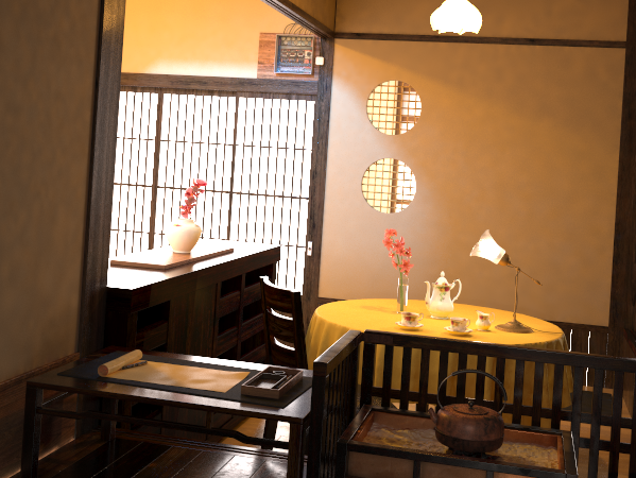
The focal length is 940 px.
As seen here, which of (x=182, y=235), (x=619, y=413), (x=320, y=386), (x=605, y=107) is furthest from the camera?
(x=605, y=107)

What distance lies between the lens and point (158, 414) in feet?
13.3

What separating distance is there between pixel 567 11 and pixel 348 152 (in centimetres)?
192

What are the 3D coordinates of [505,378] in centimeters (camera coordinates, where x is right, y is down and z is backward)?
(89, 65, -454)

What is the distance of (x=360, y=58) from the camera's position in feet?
23.4

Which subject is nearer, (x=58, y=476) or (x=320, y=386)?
(x=320, y=386)

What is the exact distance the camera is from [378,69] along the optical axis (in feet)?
23.4

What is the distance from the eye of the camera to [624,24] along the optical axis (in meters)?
6.70

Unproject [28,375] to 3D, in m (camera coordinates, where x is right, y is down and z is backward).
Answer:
(-0.95, 0.44, -3.11)

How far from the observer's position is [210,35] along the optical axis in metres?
7.40

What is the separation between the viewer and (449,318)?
204 inches

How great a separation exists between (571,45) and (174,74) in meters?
3.08

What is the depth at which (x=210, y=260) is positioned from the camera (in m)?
4.70

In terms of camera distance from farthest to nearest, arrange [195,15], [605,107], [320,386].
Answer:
1. [195,15]
2. [605,107]
3. [320,386]

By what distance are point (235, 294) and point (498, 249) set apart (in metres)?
4.89

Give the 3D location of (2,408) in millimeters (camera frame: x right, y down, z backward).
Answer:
(-985, 526, -2982)

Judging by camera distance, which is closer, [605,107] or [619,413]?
[619,413]

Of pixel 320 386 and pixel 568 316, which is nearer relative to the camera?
pixel 320 386

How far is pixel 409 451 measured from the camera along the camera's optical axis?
103 inches

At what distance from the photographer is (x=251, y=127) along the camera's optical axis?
9364 mm

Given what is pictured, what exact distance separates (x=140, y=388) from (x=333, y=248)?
4427 millimetres

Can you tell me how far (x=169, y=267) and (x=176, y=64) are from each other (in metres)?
3.57

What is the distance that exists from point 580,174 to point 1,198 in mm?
4926
